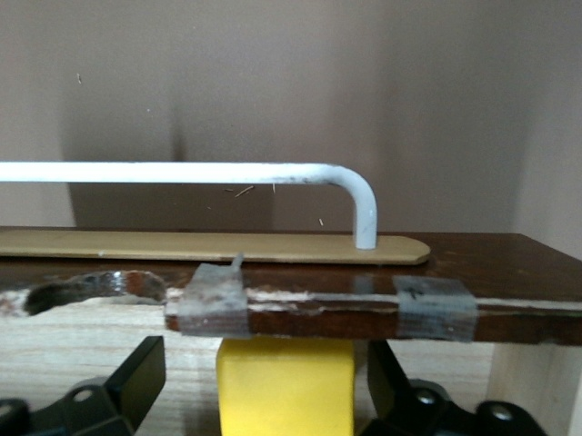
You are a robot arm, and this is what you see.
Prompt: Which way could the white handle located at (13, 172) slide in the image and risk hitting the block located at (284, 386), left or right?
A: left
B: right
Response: B: right

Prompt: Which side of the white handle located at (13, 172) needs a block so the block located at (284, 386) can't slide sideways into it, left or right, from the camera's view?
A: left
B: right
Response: B: right

